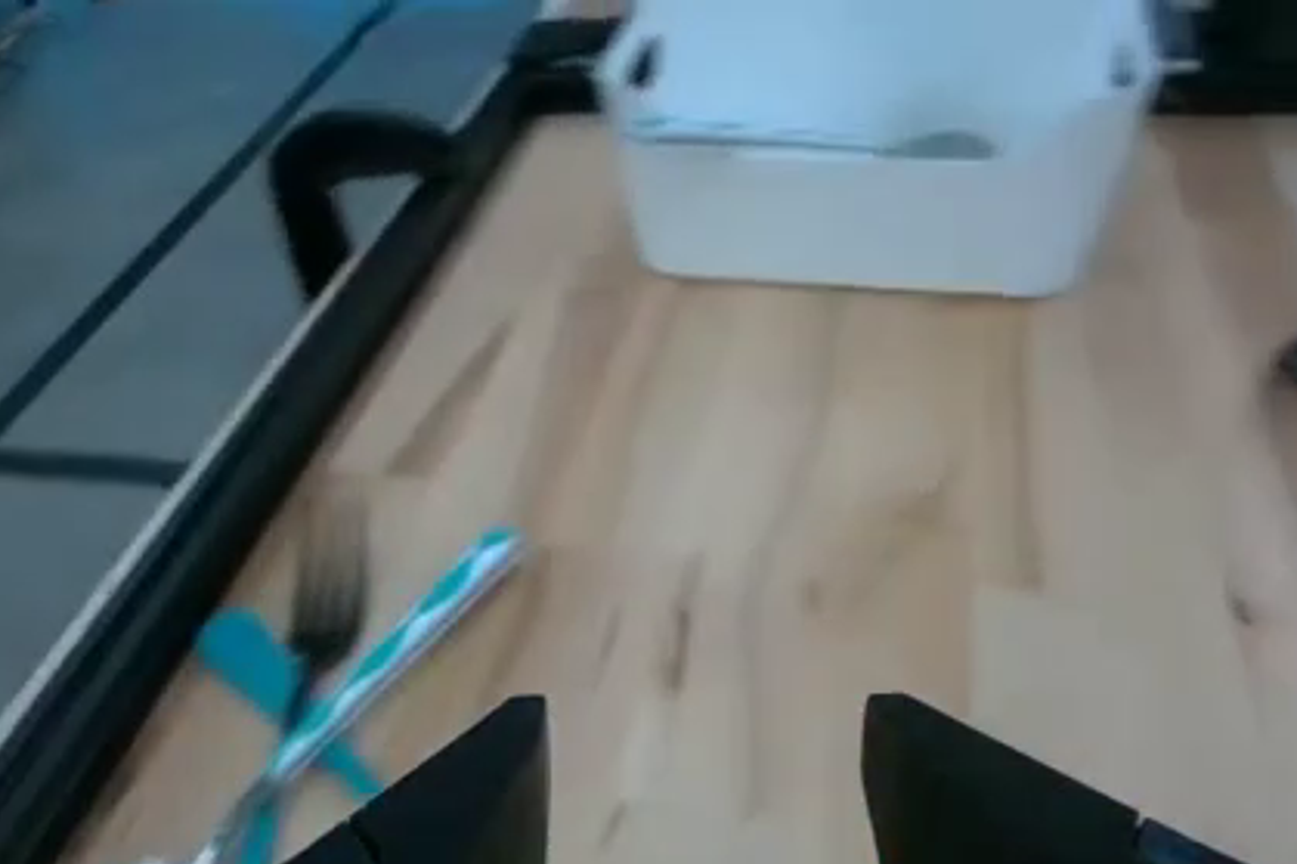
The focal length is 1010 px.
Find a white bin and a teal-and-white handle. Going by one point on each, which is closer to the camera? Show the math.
White bin: pixel (775, 199), depth ≈ 38.3 cm
Teal-and-white handle: pixel (493, 555), depth ≈ 30.4 cm
Comparison: 30.4 < 38.3
Closer to the camera: teal-and-white handle
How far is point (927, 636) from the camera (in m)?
0.283
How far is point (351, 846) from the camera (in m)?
0.071
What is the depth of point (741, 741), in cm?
26.5
